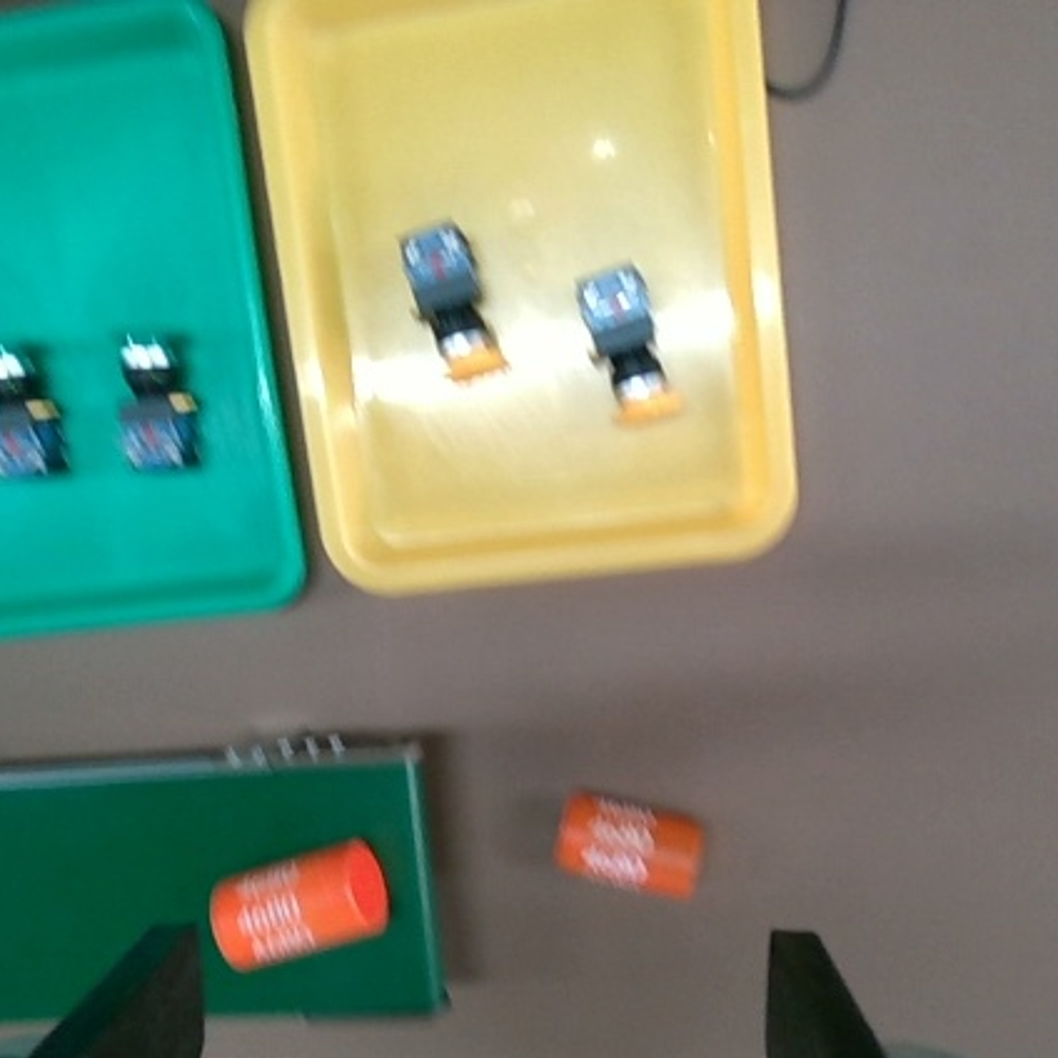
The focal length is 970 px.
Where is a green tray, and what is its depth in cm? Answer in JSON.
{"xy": [28, 180], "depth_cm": 55.2}
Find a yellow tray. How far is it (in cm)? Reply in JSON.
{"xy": [587, 135], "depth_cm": 52.1}
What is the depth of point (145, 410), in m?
0.542
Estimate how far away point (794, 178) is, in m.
0.515
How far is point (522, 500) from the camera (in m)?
0.560
